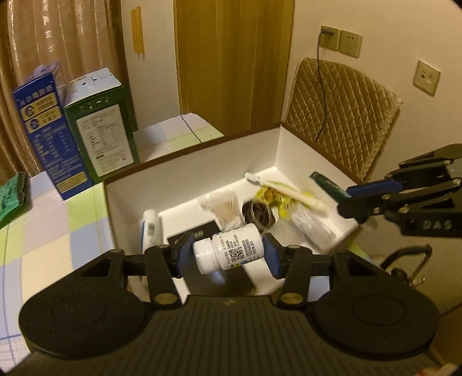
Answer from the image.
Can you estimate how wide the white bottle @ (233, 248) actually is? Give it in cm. 2.5
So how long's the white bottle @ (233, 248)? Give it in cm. 4.5
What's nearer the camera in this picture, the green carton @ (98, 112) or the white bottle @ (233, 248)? white bottle
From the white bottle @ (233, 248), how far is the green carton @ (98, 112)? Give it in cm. 37.3
